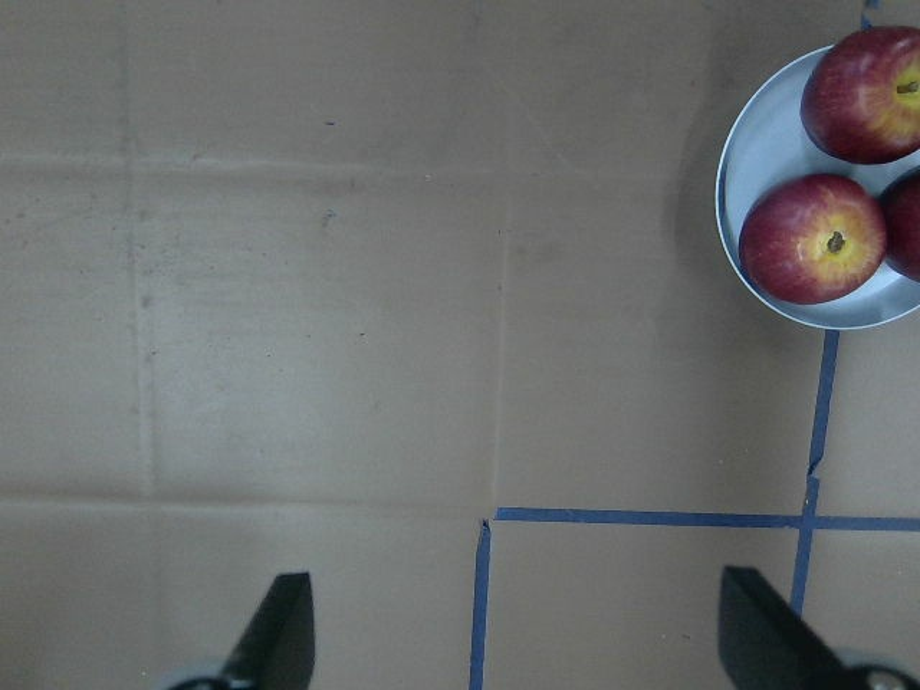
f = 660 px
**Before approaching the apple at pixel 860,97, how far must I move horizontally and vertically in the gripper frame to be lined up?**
21.3 centimetres right, 17.9 centimetres up

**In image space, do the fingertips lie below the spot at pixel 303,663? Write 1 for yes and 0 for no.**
0

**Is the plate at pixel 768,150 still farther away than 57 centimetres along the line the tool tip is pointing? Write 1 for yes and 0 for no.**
0

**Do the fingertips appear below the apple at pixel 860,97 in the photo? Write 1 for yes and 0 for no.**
1

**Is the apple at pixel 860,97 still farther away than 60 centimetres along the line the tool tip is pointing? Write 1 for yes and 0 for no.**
0

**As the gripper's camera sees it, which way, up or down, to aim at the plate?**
up

